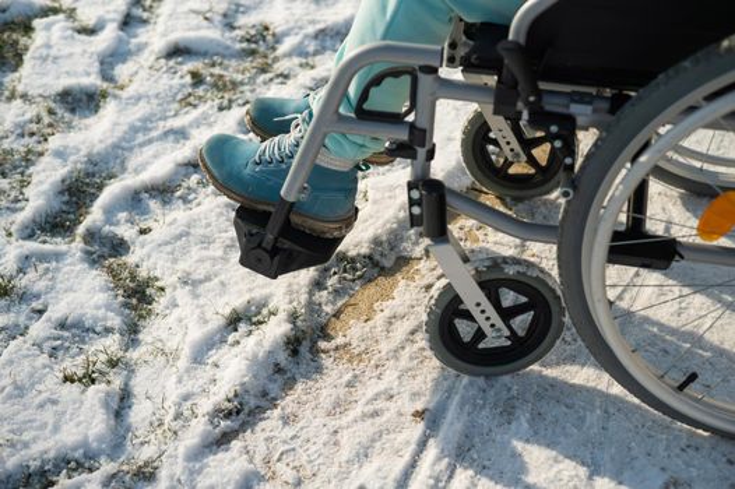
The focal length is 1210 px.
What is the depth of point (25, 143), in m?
2.245
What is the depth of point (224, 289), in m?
1.975
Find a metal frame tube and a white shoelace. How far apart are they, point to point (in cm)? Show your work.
Metal frame tube: at (337, 97), depth ≈ 157.3 cm
White shoelace: at (284, 141), depth ≈ 182.1 cm
Offset across the image ≈ 9.4 cm
Depth offset = 182.1 − 157.3 = 24.8 cm
Straight-line distance = √(offset across the image² + depth offset²) = √(9.4² + 24.8²) = 26.5 cm
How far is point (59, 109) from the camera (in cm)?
231.7
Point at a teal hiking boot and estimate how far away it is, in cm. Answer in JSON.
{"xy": [271, 172], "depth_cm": 182.8}
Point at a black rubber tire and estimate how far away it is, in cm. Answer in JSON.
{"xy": [495, 274], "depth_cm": 168.4}
